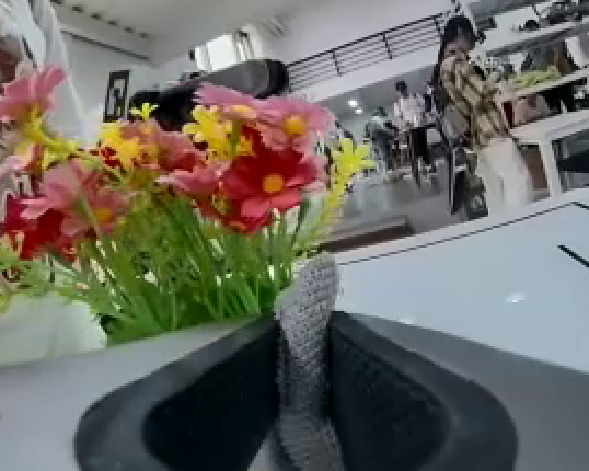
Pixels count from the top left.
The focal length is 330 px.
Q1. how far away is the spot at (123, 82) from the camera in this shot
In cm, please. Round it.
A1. 27 centimeters

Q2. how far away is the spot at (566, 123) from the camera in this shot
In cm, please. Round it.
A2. 143 centimeters

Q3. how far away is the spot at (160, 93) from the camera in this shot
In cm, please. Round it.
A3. 26 centimeters

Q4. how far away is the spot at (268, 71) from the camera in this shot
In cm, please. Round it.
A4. 22 centimeters

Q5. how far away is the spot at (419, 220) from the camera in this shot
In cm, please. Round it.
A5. 311 centimeters

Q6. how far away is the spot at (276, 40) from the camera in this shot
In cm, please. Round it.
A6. 522 centimeters

